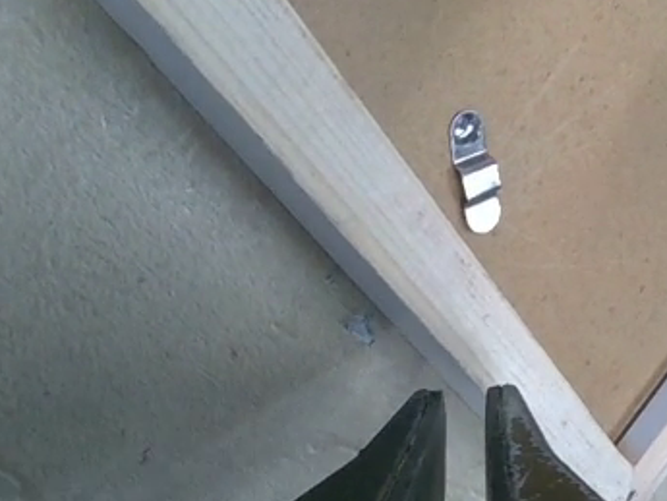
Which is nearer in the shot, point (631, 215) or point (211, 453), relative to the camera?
point (211, 453)

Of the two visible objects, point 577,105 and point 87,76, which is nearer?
point 87,76

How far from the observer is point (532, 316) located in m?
0.170

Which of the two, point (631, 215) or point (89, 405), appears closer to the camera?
point (89, 405)

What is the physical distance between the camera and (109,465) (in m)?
0.144

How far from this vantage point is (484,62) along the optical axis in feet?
0.475

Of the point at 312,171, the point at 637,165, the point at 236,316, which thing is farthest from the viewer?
the point at 637,165

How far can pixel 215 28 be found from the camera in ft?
0.362

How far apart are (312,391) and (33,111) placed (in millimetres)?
68

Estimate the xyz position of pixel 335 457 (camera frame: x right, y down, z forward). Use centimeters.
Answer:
(0.1, 4.1, 16.7)

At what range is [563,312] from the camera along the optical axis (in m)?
0.174

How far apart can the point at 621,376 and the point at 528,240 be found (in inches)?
2.04

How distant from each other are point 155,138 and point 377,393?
6.7 cm

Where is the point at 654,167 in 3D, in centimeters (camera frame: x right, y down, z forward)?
(7.1, -1.9, 17.5)

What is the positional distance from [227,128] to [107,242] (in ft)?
0.082

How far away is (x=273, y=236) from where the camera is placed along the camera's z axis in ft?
0.478

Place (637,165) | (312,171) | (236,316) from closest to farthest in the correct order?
(312,171) < (236,316) < (637,165)

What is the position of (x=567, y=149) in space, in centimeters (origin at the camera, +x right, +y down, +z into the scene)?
(4.6, -2.0, 16.0)

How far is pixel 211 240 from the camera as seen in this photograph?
0.140m

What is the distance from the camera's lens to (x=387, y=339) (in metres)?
0.165

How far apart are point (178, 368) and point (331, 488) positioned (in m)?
0.053

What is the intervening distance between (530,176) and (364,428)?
6.0cm

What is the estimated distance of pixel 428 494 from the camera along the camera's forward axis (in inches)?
4.32
